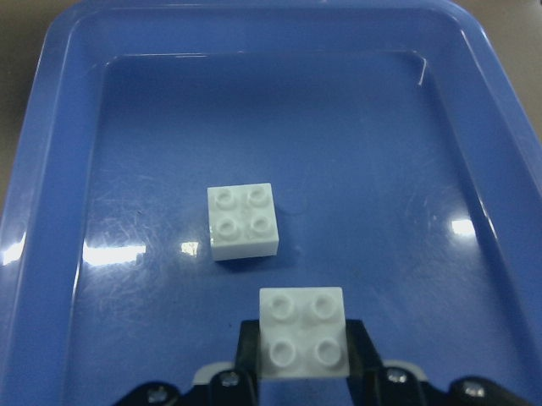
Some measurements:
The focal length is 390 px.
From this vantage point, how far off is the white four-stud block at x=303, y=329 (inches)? It's roughly 6 inches from the lens.
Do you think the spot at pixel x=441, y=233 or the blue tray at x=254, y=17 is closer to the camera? The spot at pixel x=441, y=233, it seems.
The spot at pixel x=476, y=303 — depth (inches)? I'd say 8 inches.
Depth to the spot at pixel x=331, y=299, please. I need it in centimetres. 15 centimetres.
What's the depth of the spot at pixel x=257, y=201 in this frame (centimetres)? Estimated at 19 centimetres.
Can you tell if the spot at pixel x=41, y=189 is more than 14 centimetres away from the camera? yes
